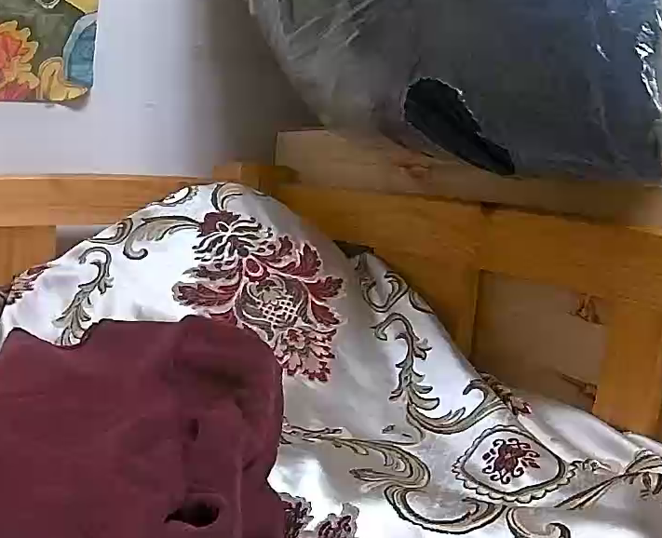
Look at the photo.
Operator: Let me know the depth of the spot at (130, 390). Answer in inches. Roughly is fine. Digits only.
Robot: 16
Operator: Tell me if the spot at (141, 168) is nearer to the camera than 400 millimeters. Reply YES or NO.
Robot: NO
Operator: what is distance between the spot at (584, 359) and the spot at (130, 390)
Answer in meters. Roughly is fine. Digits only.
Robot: 0.34
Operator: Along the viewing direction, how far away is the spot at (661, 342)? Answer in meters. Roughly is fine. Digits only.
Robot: 0.44
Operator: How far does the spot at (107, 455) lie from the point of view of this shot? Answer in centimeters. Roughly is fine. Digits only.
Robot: 32
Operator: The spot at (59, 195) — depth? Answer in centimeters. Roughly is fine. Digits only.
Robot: 69
